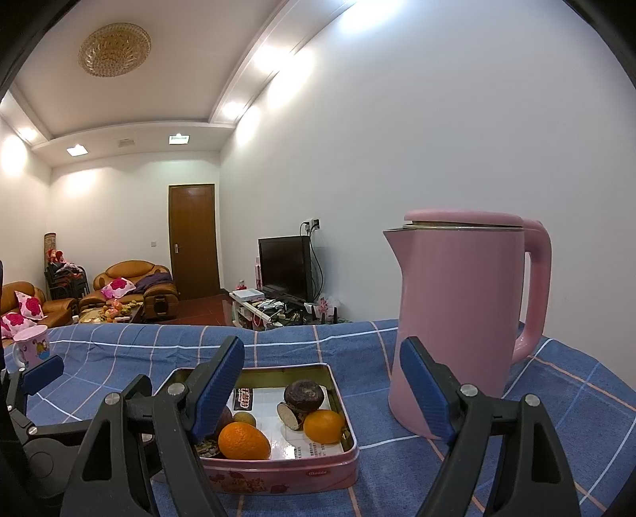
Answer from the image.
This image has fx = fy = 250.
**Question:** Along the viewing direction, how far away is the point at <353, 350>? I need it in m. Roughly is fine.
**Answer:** Depth: 0.33 m.

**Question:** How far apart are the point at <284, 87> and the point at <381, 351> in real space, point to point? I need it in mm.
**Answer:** Just about 2566 mm.

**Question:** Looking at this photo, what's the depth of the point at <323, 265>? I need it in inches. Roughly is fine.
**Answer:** 67 in.

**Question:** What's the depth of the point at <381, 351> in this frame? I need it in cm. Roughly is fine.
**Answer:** Maybe 32 cm.

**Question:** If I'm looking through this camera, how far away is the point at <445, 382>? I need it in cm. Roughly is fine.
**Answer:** 8 cm from the camera.

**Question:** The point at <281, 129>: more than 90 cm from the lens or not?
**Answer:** Yes

